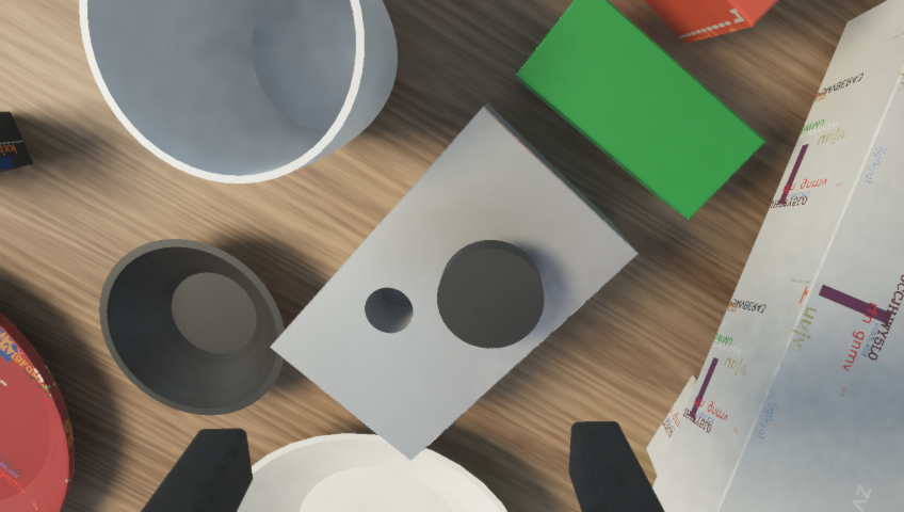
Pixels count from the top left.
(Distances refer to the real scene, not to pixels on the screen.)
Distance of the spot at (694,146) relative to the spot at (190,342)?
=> ~227 mm
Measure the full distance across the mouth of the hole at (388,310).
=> ~17 mm
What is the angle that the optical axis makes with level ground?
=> ~72°
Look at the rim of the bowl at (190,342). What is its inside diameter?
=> ~74 mm
